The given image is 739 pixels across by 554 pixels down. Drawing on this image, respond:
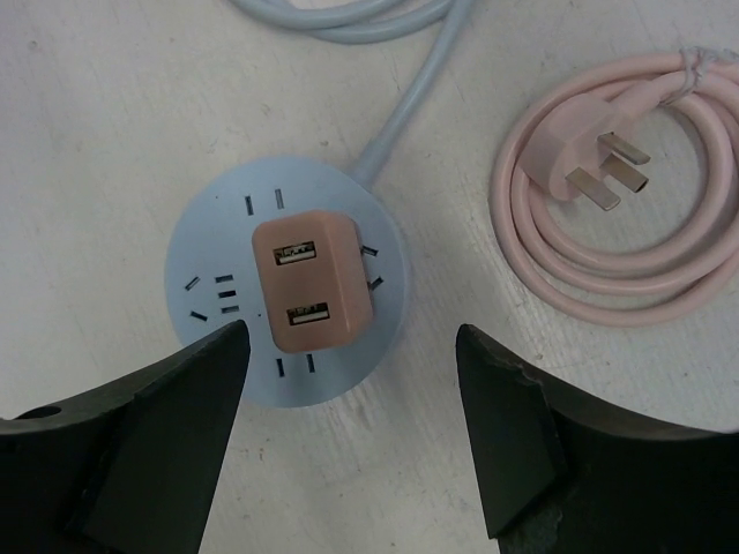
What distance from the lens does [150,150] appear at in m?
0.214

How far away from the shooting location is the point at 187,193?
0.212 meters

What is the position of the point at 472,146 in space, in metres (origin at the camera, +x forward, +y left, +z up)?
(0.193, -0.044, 0.059)

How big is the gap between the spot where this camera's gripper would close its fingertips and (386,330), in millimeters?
28

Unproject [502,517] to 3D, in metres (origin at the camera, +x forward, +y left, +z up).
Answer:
(0.096, -0.029, -0.050)

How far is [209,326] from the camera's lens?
0.184 metres

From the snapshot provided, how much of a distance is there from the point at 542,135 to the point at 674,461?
139mm

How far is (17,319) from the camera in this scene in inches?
9.08

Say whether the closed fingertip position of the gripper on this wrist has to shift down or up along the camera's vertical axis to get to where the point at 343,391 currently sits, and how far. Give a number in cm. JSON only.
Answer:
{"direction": "down", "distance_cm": 2.6}

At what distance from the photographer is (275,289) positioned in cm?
13.1

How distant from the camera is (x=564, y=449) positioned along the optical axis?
6.7 cm

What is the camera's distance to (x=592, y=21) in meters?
0.182

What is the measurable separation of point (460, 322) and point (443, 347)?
0.013m

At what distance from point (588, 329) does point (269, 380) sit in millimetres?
135

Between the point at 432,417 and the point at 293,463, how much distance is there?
70 millimetres

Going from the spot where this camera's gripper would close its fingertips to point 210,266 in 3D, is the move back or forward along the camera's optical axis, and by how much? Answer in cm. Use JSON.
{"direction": "forward", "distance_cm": 3.3}

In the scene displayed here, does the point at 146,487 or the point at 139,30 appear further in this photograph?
the point at 139,30

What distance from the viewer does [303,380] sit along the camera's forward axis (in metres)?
0.180

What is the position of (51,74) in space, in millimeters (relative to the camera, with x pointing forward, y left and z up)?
(218, 155, 102)

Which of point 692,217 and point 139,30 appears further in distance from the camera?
point 139,30

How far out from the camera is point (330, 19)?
0.630ft

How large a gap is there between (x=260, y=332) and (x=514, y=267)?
0.108 metres

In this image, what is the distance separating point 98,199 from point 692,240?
266 millimetres

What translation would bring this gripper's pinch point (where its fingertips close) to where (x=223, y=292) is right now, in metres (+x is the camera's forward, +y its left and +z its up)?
(0.032, 0.053, 0.013)

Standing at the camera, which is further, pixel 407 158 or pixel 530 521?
pixel 407 158

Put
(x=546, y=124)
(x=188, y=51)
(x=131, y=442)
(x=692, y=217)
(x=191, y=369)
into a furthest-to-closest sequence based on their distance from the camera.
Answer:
1. (x=188, y=51)
2. (x=692, y=217)
3. (x=546, y=124)
4. (x=191, y=369)
5. (x=131, y=442)

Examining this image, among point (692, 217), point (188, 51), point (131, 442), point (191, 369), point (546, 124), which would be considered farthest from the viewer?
point (188, 51)
